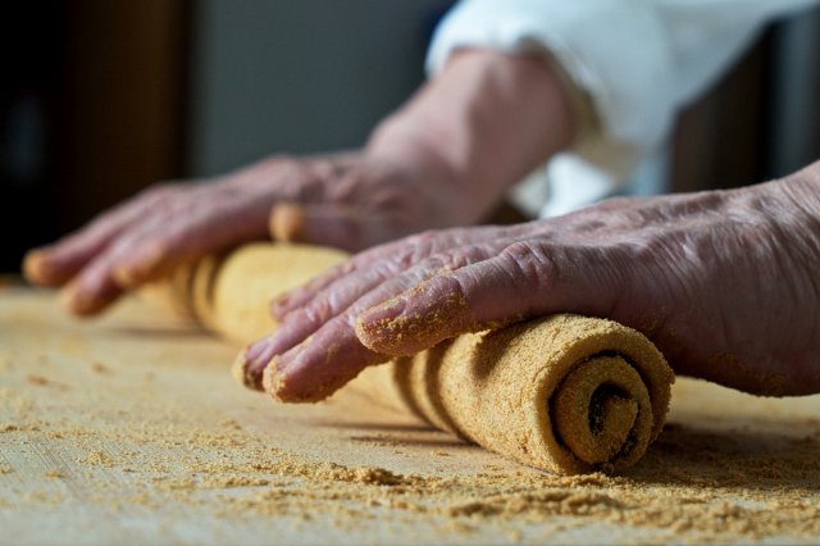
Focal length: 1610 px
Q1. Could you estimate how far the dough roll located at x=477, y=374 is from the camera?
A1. 27 in.

